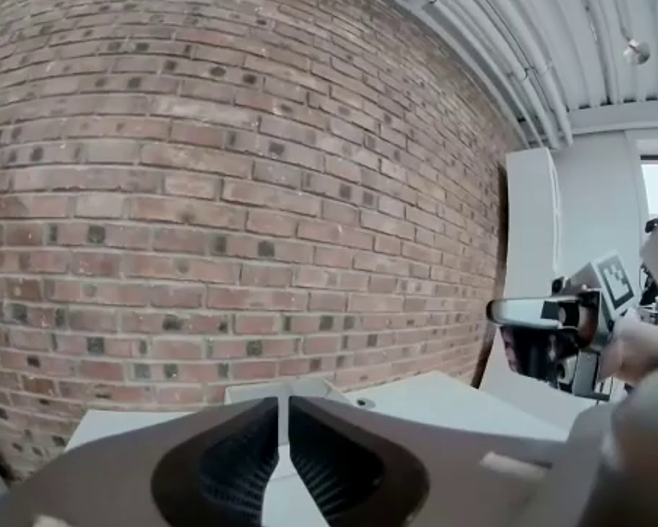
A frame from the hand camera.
Work out which of the surface at (470, 146) and the surface at (98, 261) is closer to the camera. Return JSON.
=> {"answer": "surface at (98, 261)"}
How much distance separates the camera from the surface at (296, 259) in cm? Return JSON.
=> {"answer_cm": 52}
Estimate the extra distance from the camera to the surface at (358, 377) compared with the surface at (217, 242). Give it in cm. Return JSON.
=> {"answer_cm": 23}
How far from the camera would you say the surface at (262, 283) is in cm? Return JSON.
=> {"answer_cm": 48}
How far into the scene is the surface at (217, 195), counting from the camera in cm? Return JSON.
=> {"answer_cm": 42}
